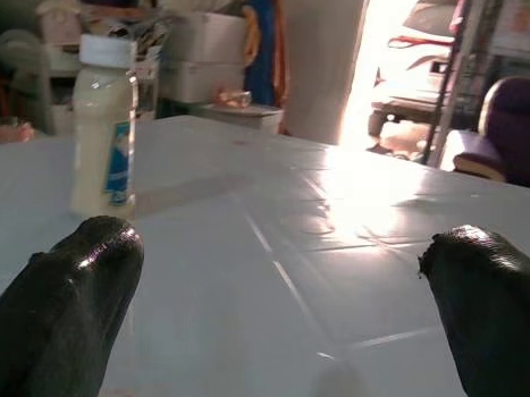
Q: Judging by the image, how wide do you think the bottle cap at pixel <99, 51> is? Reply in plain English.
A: To fit around the bottle cap at pixel <99, 51>, the fingers should spread 1.9cm.
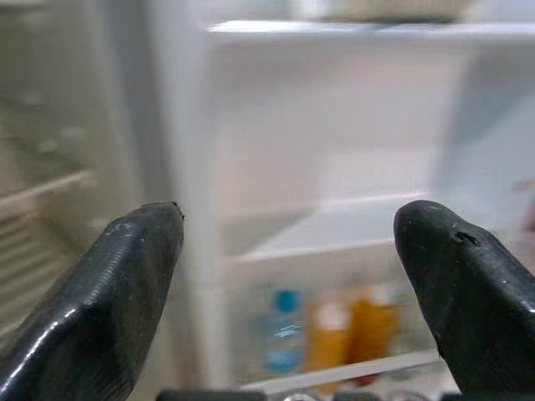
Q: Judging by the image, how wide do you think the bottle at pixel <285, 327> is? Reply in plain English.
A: To fit around the bottle at pixel <285, 327>, the fingers should spread 5.3cm.
